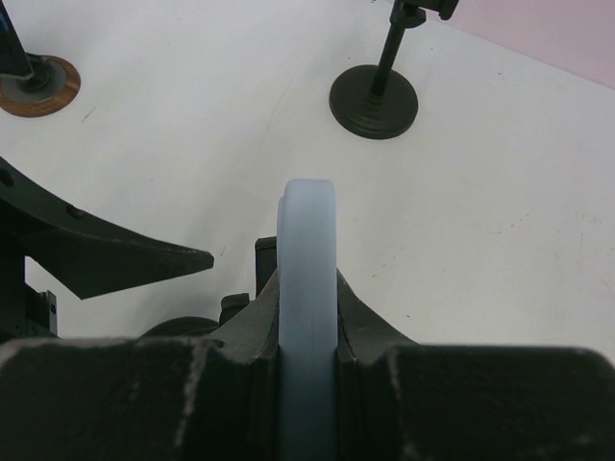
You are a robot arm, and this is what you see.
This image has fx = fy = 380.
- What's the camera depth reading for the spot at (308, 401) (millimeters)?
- 76 millimeters
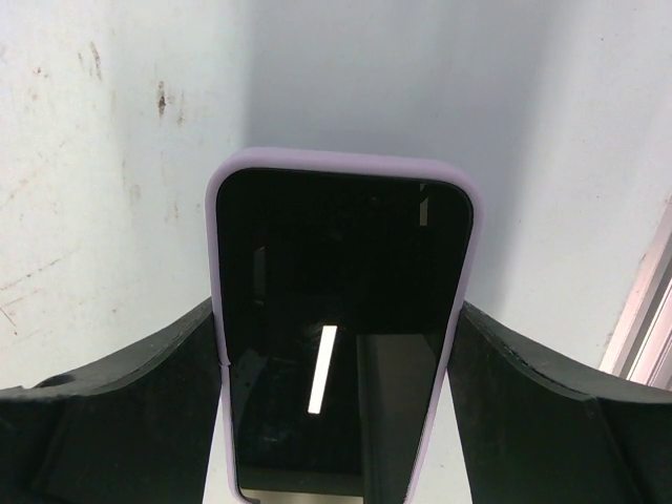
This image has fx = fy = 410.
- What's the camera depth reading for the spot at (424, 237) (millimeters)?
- 139 millimeters
